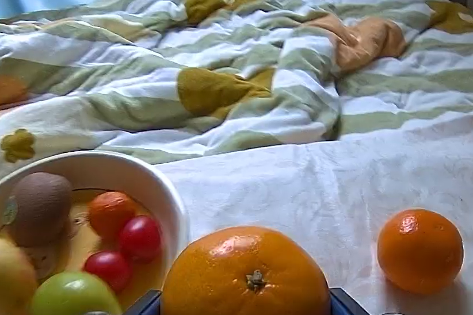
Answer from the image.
teleop here, will the red cherry tomato near column 138, row 239 fit between the pads at 0.01 m open? (yes/no)
no

Does the red cherry tomato near column 138, row 239 or the large orange near column 244, row 303 sit farther from the camera?
the red cherry tomato

Measure the red cherry tomato near column 138, row 239 to the large orange near column 244, row 303, straight line.
0.170 m

